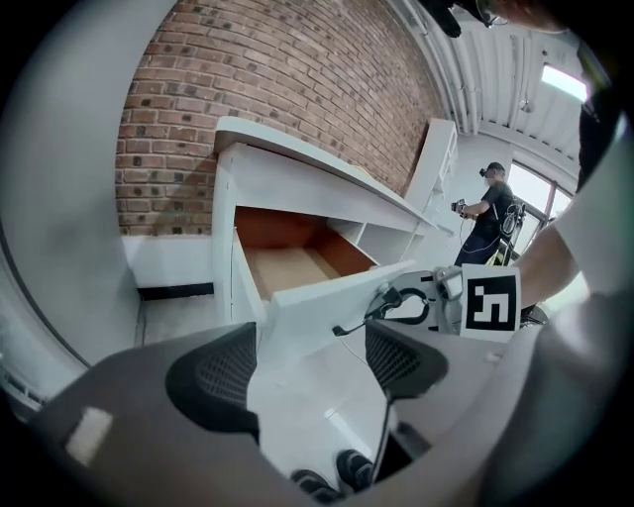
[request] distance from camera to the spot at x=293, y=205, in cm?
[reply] 23.7 cm
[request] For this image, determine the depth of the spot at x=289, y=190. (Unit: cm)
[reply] 21.7 cm
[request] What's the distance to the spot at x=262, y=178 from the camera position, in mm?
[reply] 184 mm
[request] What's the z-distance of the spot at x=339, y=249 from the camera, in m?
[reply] 0.427 m
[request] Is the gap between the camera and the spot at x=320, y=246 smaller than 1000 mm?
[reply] Yes
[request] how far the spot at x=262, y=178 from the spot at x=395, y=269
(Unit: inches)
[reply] 8.8 in
